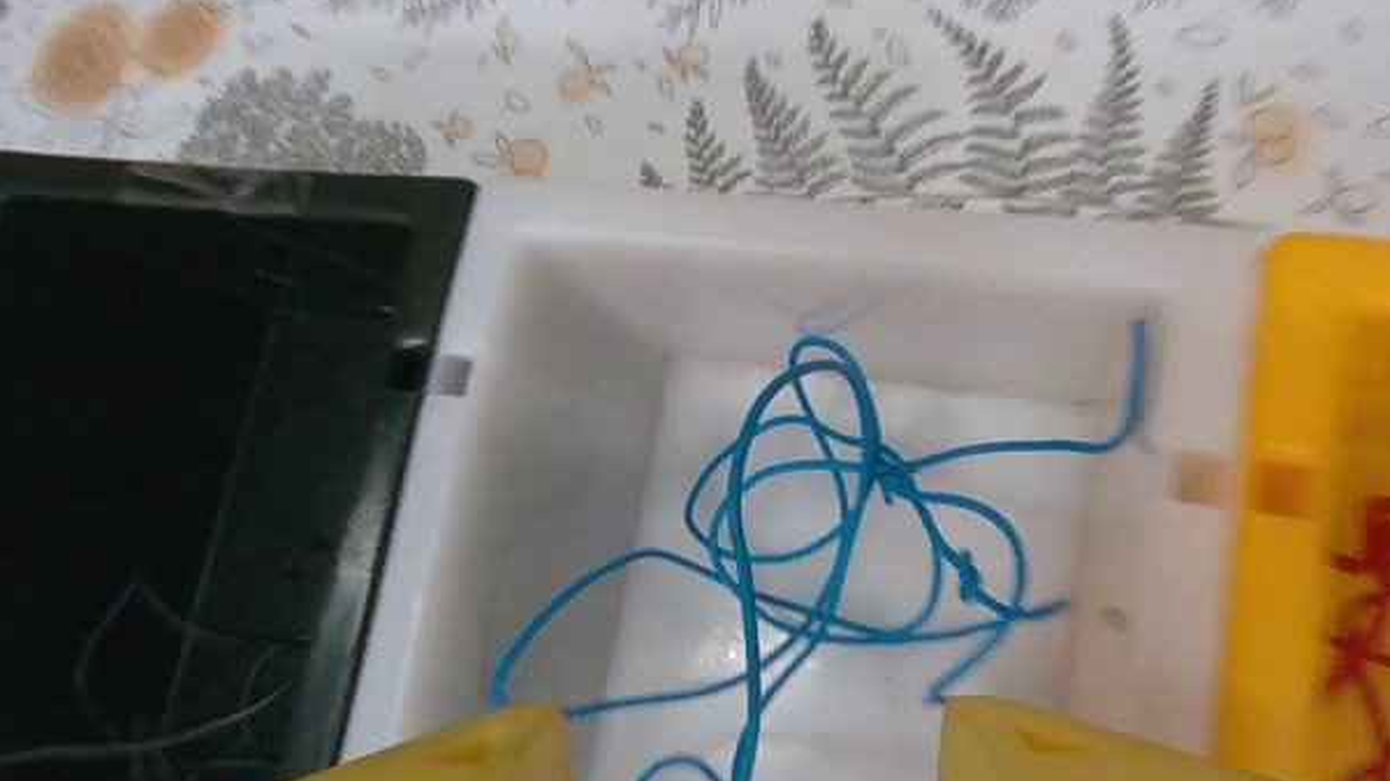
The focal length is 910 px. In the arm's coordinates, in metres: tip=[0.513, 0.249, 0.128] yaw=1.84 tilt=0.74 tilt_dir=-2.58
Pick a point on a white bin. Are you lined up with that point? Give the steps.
White bin: at (578, 307)
Spot straight below the gripper: (878, 690)
Offset right in the image ≈ -0.043 m
Offset up in the image ≈ 0.069 m
Image right, in the arm's axes = (cos(yaw), sin(yaw)) = (cos(1.84), sin(1.84)) = (-0.266, 0.964)
Image up, in the arm's axes = (-sin(yaw), cos(yaw)) = (-0.964, -0.266)
Move = offset right × image right + offset up × image up = -0.043 × (-0.266, 0.964) + 0.069 × (-0.964, -0.266) = (-0.055, -0.060) m
Goal = tip + move = (0.513, 0.249) + (-0.055, -0.060) = (0.458, 0.189) m
Distance to move = √((-0.055)² + (-0.060)²) = 0.081 m
Lined up (within 0.02 m)? 0.081 ≥ 0.02, so no
